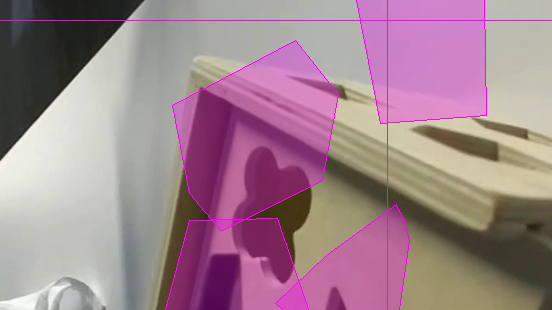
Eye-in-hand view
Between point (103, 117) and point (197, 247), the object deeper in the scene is point (103, 117).
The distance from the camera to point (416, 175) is 14 centimeters.
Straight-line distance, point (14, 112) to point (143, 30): 414 centimeters.
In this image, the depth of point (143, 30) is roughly 64 centimeters.
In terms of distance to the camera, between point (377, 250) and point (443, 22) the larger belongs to point (443, 22).
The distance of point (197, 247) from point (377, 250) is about 8 centimeters.
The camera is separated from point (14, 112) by 446 centimeters.
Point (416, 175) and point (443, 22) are 21 centimeters apart.
